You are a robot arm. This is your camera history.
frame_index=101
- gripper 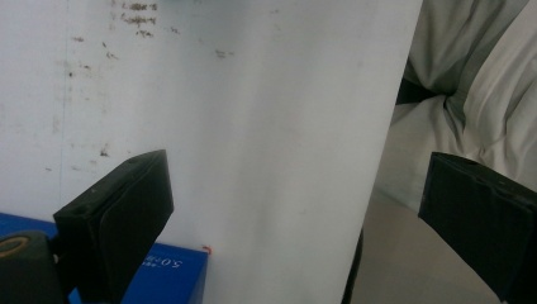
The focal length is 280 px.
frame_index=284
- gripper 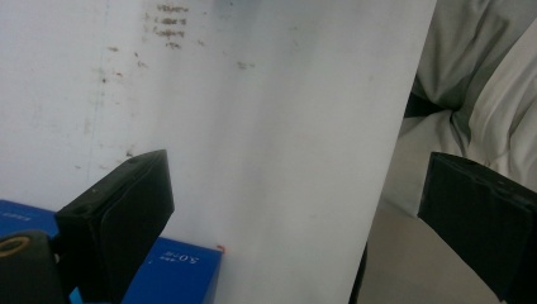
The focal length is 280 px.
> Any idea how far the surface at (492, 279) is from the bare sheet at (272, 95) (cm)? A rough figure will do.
22
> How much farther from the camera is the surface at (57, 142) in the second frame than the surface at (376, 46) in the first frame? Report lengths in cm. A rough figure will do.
4
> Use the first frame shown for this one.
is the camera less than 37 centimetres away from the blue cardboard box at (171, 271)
Yes
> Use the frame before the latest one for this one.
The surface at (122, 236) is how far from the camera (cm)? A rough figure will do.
7
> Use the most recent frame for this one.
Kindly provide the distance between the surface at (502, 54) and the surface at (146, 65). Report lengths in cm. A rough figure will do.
42
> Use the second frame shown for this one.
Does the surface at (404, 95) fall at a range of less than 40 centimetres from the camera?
Yes
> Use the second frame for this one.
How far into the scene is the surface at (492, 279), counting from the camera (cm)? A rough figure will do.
7
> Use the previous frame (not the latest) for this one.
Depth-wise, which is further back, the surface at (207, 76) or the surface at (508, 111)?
surface at (508, 111)
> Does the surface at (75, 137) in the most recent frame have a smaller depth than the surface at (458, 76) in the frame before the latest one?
Yes
